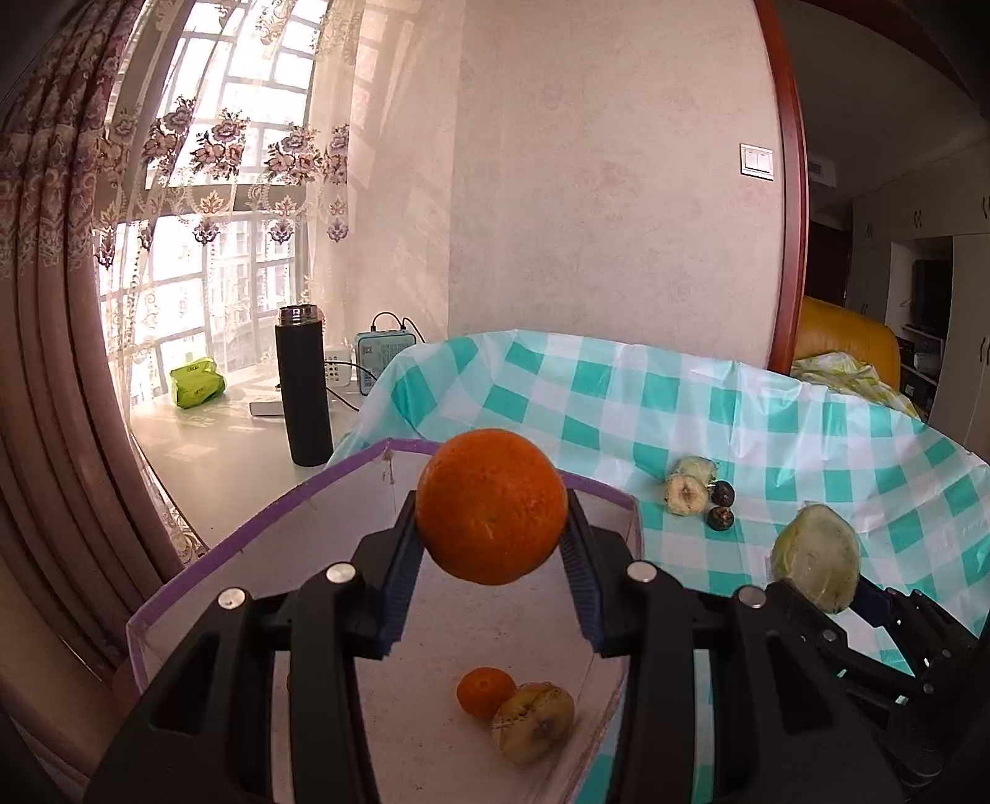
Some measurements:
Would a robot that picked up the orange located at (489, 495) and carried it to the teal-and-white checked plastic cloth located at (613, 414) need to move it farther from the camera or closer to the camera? farther
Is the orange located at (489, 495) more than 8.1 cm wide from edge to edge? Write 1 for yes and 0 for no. 0
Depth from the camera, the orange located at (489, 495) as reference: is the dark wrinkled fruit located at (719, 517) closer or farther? farther
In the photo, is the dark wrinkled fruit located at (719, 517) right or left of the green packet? right
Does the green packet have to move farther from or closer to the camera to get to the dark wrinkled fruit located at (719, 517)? closer
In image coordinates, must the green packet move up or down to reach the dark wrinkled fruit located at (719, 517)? down
